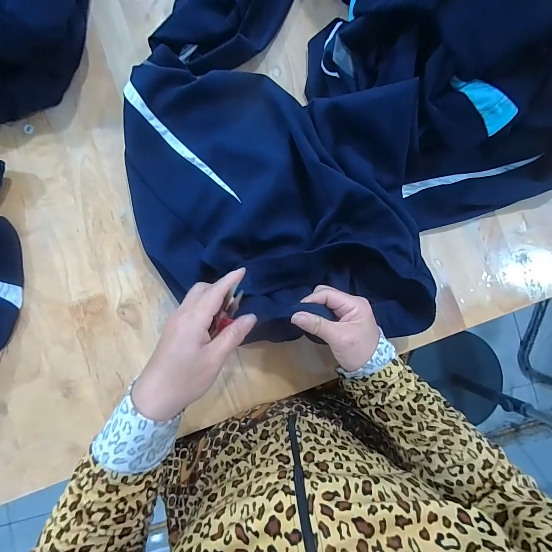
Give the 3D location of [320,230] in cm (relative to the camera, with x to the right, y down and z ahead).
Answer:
(5.7, -5.8, 37.5)

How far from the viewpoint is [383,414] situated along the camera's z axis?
1.039ft

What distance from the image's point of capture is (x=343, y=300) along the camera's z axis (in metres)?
0.305

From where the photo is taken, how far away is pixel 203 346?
0.254 metres

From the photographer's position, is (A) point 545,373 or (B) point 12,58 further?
(A) point 545,373

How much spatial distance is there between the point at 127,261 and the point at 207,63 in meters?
0.286

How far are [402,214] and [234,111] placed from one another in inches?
9.75

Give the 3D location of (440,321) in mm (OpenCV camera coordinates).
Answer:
(225, 63, 405)

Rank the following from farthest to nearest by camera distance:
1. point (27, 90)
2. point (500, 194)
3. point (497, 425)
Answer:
1. point (497, 425)
2. point (500, 194)
3. point (27, 90)

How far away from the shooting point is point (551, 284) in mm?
406

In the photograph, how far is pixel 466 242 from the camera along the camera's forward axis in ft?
1.349

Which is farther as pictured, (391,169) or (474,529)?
(391,169)

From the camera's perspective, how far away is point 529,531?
21.1cm

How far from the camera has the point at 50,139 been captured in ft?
1.306

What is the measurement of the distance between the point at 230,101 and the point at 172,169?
4.34 inches

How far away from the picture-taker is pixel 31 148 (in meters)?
0.396

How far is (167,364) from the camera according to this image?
240 mm

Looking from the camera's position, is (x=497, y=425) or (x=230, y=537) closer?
(x=230, y=537)

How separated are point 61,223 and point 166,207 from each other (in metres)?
0.149

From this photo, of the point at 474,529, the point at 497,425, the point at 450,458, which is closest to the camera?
the point at 474,529

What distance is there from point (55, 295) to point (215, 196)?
0.794ft

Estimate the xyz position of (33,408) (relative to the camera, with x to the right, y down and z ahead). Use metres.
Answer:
(-0.303, 0.165, 0.369)

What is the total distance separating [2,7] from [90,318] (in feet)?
1.094
